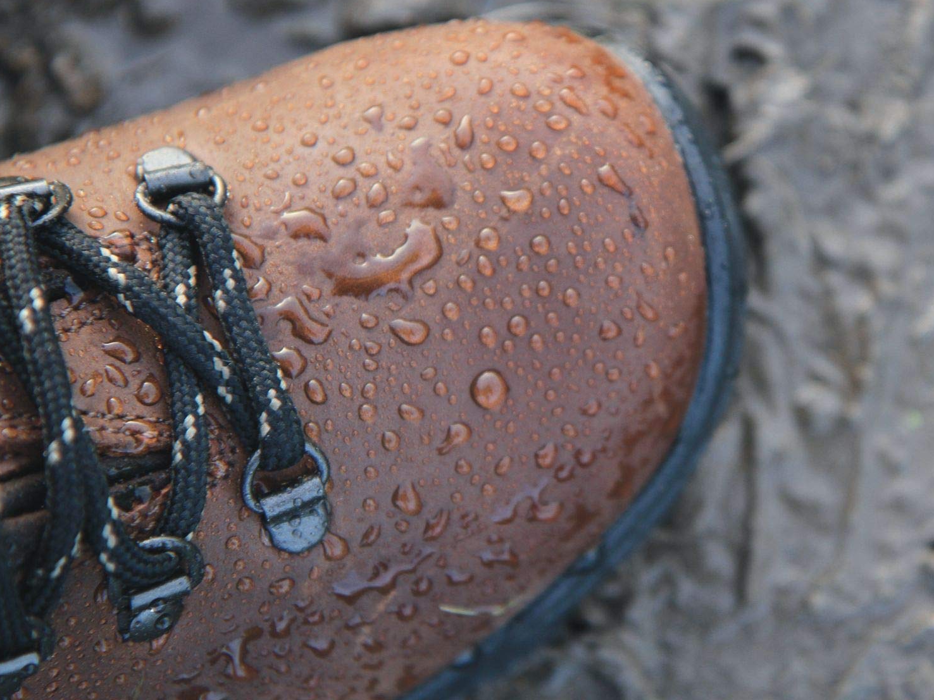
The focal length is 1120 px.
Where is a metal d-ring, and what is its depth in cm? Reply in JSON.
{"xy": [292, 504], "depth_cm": 17.8}
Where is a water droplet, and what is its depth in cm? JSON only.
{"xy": [384, 265], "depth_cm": 18.7}
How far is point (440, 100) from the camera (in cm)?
19.6
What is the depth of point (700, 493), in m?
0.256
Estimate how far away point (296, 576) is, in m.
0.185
